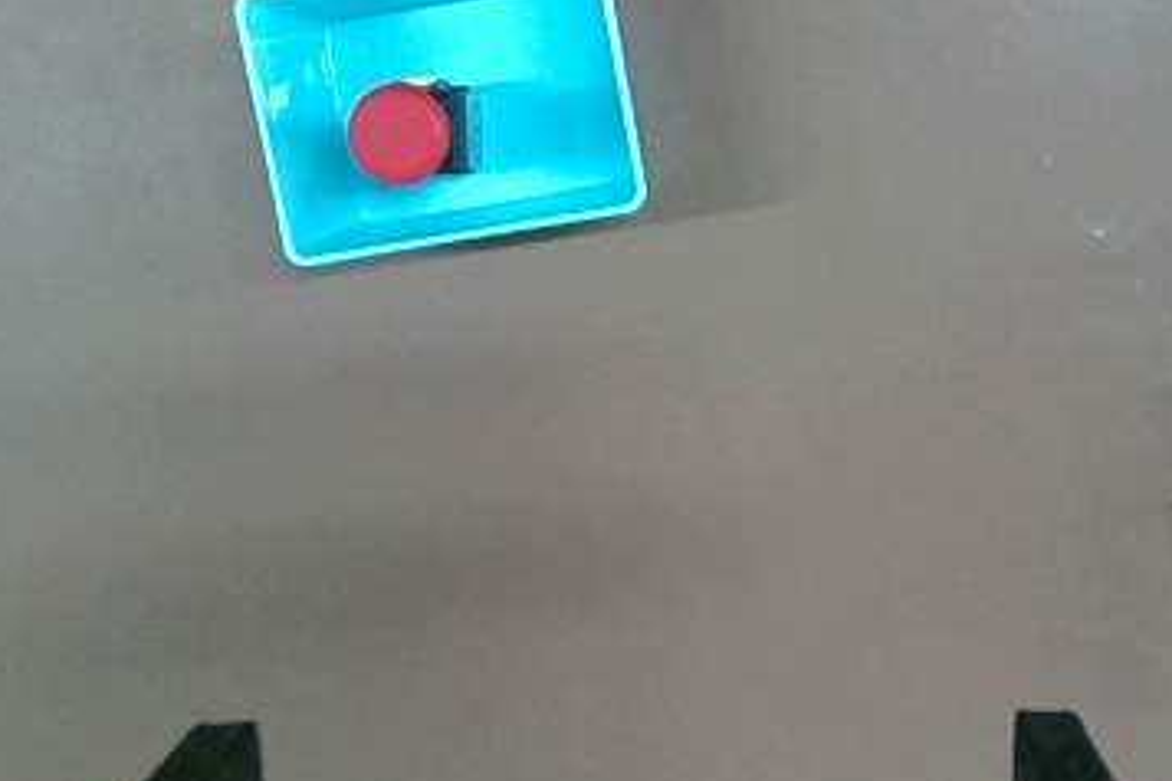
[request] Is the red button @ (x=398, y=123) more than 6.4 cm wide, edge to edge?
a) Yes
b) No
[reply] b
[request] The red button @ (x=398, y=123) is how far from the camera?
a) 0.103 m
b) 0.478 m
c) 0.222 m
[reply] b
